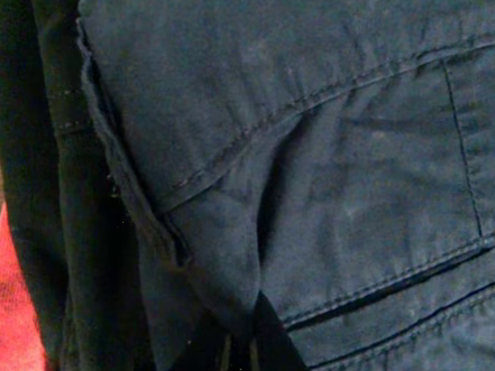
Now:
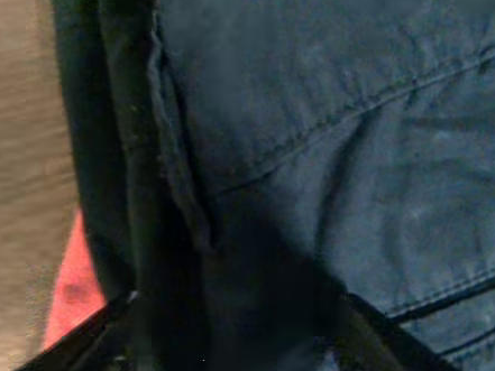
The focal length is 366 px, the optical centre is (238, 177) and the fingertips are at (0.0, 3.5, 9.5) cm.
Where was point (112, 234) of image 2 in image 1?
[41, 225]
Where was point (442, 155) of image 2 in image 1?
[378, 155]
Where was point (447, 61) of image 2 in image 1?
[386, 63]
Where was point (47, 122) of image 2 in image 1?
out of view
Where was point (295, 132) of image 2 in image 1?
[240, 132]
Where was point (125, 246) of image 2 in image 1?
[53, 237]
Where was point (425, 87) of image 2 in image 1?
[364, 88]
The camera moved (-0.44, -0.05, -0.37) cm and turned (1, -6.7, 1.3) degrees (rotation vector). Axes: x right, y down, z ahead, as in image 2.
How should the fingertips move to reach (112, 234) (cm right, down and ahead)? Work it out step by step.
Match in image 1: (41, 225)
Lens distortion: small, but the point shifts too little to triangulate reliably
Depth by eye ~ 10.7 cm
Right of the camera = (x - centre x) * depth / focal length = (112 - 238) * 10.7 / 366 = -3.7 cm
Down from the camera = (y - centre y) * depth / focal length = (234 - 177) * 10.7 / 366 = 1.7 cm
From the fingertips = (right, down, depth) - fingertips = (-3.7, 1.7, 10.7) - (0.0, 3.5, 9.5) = (-3.7, -1.8, 1.2) cm
Between the fingers? no
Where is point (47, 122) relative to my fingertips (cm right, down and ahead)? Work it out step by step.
Match in image 1: out of view, so can't triangulate
Depth by eye ~ 12.2 cm
Right of the camera = (x - centre x) * depth / focal length = (47 - 238) * 12.2 / 366 = -6.4 cm
Down from the camera = (y - centre y) * depth / focal length = (122 - 177) * 12.2 / 366 = -1.8 cm
From the fingertips = (right, down, depth) - fingertips = (-6.4, -1.8, 12.2) - (0.0, 3.5, 9.5) = (-6.4, -5.3, 2.7) cm
Between the fingers? no
